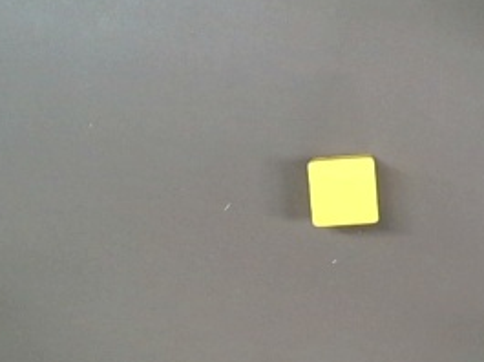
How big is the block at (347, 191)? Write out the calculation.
Actual size ≈ 5.4 cm
Edge pixels: (307, 194), (380, 190)
Apparent size = √((380 - 307)² + (194 - 190)²) = 73 px
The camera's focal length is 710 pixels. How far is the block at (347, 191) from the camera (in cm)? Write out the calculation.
Distance from the camera = focal length × actual size / apparent size = 710 × 5.4 / 73 = 52.5 cm
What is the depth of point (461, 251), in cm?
57.5
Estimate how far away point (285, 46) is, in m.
0.565
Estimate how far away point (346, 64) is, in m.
0.564
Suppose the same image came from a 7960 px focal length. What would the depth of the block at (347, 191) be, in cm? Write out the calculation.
Distance from the camera = focal length × actual size / apparent size = 7960 × 5.4 / 73 = 588.8 cm
